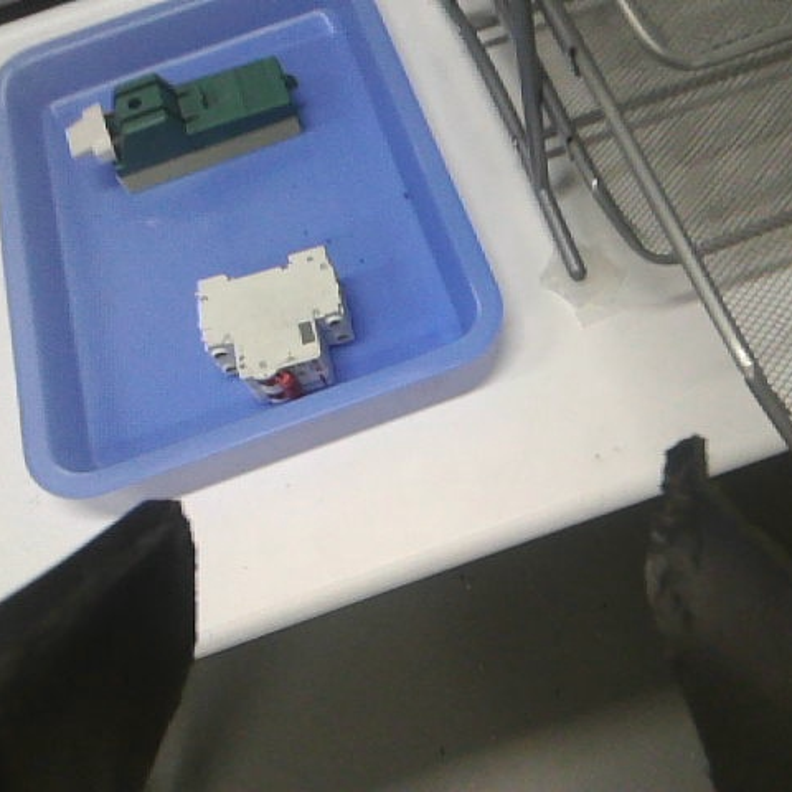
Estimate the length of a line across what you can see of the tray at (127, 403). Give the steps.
Real span ~ 26.5 cm
Opposite edges: (5, 270), (458, 196)
Apparent span = sqrt((458 - 5)**2 + (270 - 196)**2) = 459 px
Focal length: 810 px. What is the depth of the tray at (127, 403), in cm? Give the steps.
Distance = focal length * real span / apparent span = 810 * 26.5 / 459 = 46.8 cm
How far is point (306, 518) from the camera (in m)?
0.417
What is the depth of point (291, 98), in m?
0.524
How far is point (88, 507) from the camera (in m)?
0.436
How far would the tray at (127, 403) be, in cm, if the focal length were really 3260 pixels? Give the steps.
Distance = focal length * real span / apparent span = 3260 * 26.5 / 459 = 188.2 cm
